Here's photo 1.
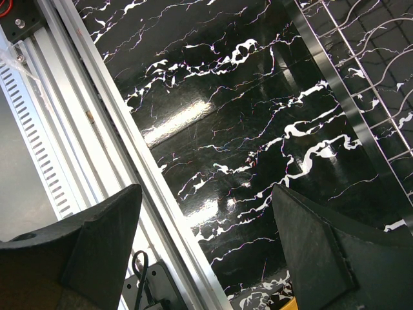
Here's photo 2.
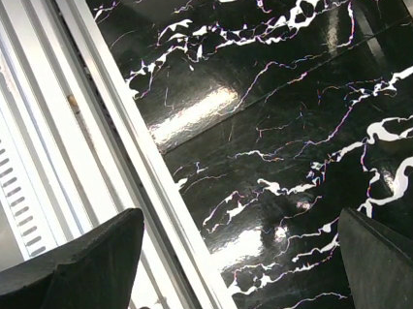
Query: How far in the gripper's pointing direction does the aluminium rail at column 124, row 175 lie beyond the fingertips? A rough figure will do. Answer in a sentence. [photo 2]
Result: I'd say 15 cm.
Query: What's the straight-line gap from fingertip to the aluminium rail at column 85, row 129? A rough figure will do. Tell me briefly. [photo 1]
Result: Close to 30 cm.
